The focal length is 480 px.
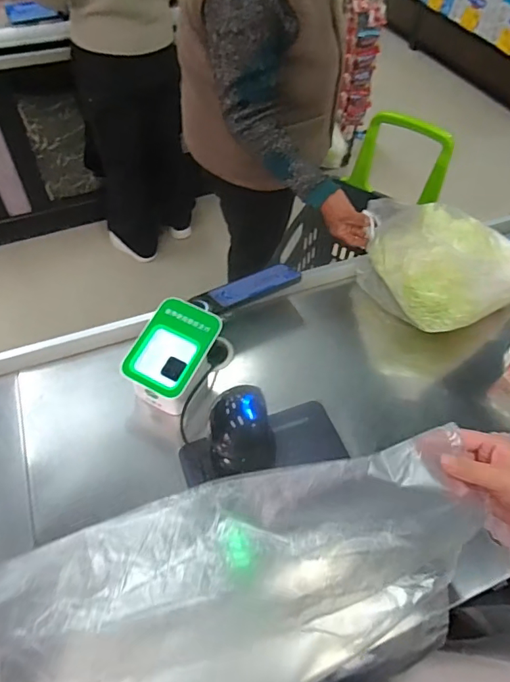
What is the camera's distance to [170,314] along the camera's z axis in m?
0.724

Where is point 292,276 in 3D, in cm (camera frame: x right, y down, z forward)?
(6.5, -11.4, 83.7)

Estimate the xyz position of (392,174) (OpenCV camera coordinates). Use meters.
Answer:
(0.627, -0.763, 2.162)

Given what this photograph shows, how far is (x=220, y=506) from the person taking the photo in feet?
1.537

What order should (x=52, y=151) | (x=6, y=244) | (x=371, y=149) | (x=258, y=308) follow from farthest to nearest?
(x=6, y=244), (x=52, y=151), (x=371, y=149), (x=258, y=308)

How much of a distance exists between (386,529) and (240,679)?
24.1 centimetres

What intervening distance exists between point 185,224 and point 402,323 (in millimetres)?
1538

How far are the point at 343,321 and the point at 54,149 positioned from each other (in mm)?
1604

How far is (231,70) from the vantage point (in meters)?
0.862

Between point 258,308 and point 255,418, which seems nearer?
point 255,418

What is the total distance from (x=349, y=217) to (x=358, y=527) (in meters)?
0.631

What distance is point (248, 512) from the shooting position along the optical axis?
47.0 centimetres

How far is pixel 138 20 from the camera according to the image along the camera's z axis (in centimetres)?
143.9

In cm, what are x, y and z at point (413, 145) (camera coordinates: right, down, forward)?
(69.7, -86.0, 207.6)

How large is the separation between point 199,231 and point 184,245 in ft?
0.322

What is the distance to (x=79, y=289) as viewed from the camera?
222.7 cm

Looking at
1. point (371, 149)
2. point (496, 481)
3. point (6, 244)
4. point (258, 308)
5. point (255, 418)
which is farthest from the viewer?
point (6, 244)

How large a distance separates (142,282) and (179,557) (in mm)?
1843

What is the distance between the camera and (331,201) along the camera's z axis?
0.921 m

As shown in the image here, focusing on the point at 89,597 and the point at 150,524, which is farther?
the point at 150,524

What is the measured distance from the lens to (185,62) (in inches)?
38.98

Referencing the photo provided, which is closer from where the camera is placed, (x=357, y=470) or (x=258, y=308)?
(x=357, y=470)

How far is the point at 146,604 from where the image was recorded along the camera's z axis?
1.372 feet
